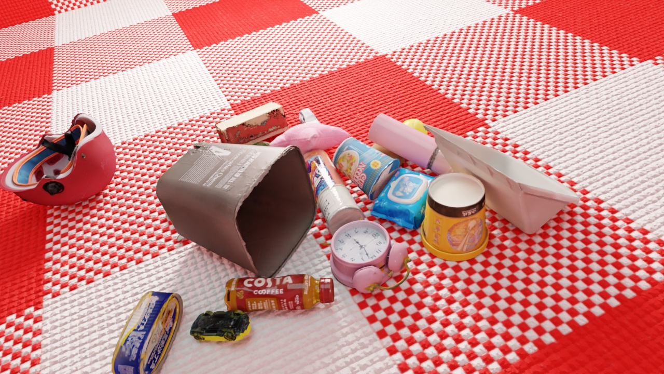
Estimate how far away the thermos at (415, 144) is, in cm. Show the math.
Edge pixels: (369, 129), (452, 171)
Real size parallel to the image plane: about 19.7 cm
Size in pixels = sqrt((452 - 369)^2 + (171 - 129)^2) = 93 px
Focal length: about 480 px
Distance = focal length * real size / size in pixels = 480 * 19.7 / 93 = 101.7 cm
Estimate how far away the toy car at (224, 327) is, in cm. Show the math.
Edge pixels: (191, 327), (250, 326)
Real size parallel to the image plane: about 9.5 cm
Size in pixels = sqrt((250 - 191)^2 + (327 - 326)^2) = 59 px
Distance = focal length * real size / size in pixels = 480 * 9.5 / 59 = 77.3 cm
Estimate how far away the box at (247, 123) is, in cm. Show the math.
Edge pixels: (220, 139), (284, 113)
Real size parallel to the image plane: about 17.2 cm
Size in pixels = sqrt((284 - 220)^2 + (139 - 113)^2) = 69 px
Distance = focal length * real size / size in pixels = 480 * 17.2 / 69 = 119.7 cm
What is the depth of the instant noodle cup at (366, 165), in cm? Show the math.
Edge pixels: (338, 146), (387, 182)
Real size parallel to the image plane: about 12.3 cm
Size in pixels = sqrt((387 - 338)^2 + (182 - 146)^2) = 61 px
Distance = focal length * real size / size in pixels = 480 * 12.3 / 61 = 96.8 cm
